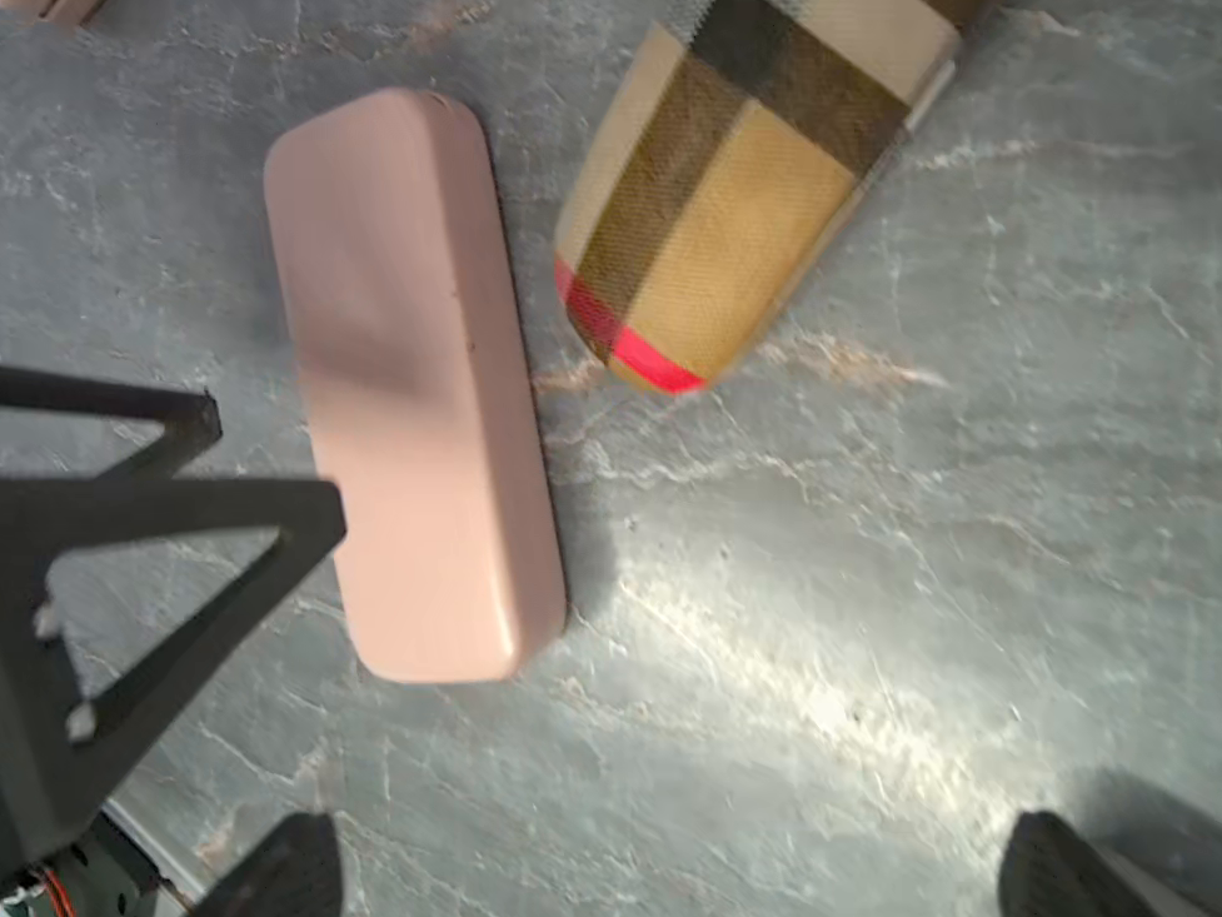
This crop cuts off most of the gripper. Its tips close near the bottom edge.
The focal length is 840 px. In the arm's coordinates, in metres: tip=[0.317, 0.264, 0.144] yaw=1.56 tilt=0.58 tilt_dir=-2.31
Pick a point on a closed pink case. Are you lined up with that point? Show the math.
Closed pink case: at (414, 387)
Spot straight below the gripper: (893, 558)
Offset right in the picture: about -0.129 m
Offset up in the picture: about 0.038 m
Picture right, in the arm's axes = (cos(yaw), sin(yaw)) = (cos(1.56), sin(1.56)) = (0.011, 1.000)
Picture up, in the arm's axes = (-sin(yaw), cos(yaw)) = (-1.000, 0.011)
Move = offset right * picture right + offset up * picture up = -0.129 * (0.011, 1.000) + 0.038 * (-1.000, 0.011) = (-0.039, -0.129) m
Target = tip + move = (0.317, 0.264) + (-0.039, -0.129) = (0.278, 0.135) m
Distance to move = sqrt((-0.039)^2 + (-0.129)^2) = 0.135 m
Lined up (within 0.02 m)? 0.135 >= 0.02, so no
